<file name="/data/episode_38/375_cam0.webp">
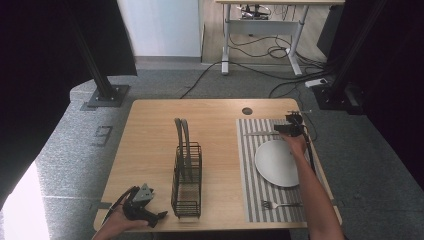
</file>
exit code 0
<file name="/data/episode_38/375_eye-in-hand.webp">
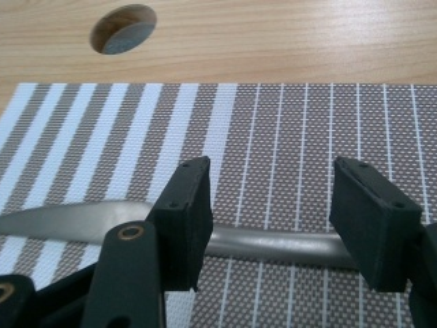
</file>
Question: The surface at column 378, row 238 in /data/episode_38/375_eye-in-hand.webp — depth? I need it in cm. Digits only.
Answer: 6.7

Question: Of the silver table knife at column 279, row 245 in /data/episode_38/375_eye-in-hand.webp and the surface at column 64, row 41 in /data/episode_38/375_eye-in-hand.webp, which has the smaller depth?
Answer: silver table knife at column 279, row 245 in /data/episode_38/375_eye-in-hand.webp

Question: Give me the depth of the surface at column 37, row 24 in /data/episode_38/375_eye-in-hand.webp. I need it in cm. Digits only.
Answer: 24.2

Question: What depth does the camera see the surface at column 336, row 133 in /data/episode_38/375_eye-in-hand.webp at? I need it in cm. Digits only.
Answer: 13.6

